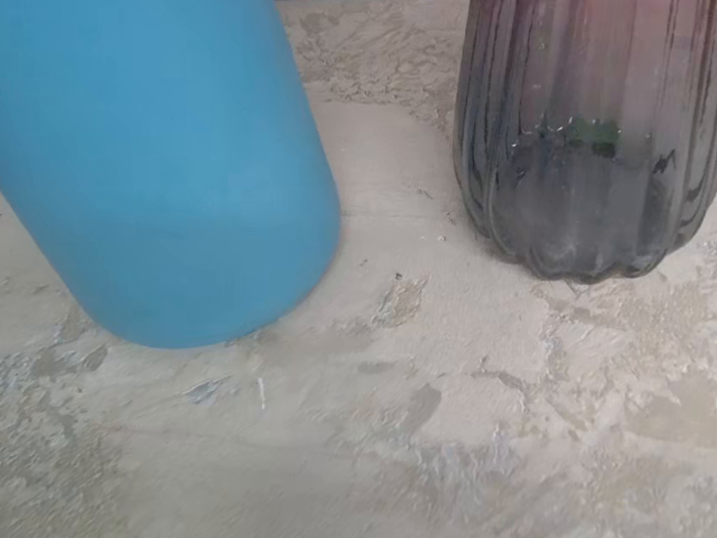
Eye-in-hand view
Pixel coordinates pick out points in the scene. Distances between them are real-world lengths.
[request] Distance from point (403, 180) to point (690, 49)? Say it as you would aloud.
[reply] one hundred thirty-seven millimetres
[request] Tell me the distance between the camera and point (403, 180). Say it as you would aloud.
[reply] two hundred sixty-five millimetres
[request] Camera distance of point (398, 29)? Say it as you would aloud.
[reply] three hundred forty-six millimetres
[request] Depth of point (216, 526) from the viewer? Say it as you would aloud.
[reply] one hundred eighty-three millimetres
